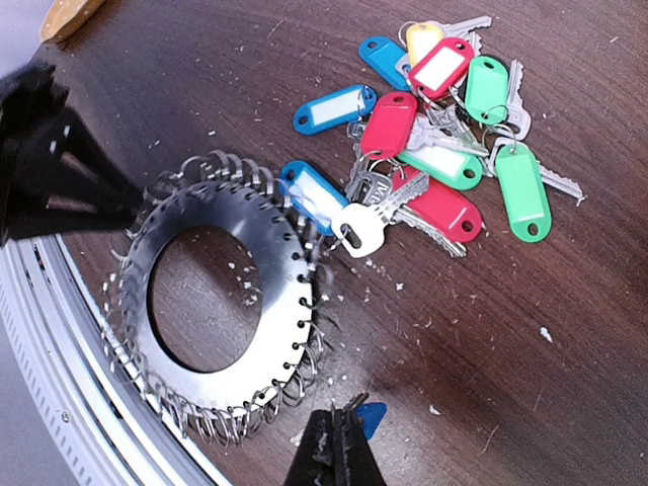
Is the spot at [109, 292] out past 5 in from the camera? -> yes
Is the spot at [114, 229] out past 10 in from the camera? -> no
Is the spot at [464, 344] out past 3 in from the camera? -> yes
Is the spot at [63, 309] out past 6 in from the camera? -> yes
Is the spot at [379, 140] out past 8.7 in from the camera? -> no
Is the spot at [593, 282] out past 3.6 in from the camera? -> yes
